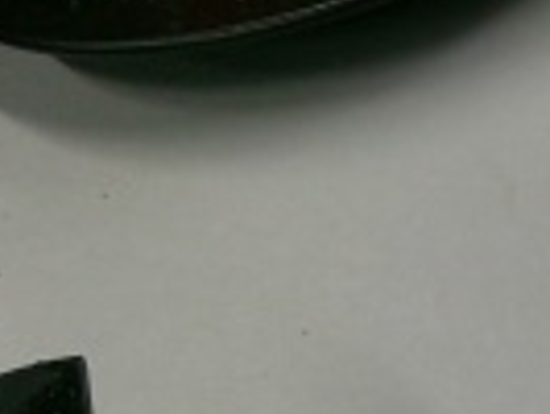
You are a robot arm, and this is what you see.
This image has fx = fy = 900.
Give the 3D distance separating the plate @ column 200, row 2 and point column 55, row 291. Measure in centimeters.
6.5
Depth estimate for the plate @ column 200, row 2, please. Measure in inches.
7.6
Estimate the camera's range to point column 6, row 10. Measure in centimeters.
21.2
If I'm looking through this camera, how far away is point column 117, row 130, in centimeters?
20.6
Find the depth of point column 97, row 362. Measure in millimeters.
162
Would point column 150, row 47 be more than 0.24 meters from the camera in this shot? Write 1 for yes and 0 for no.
0
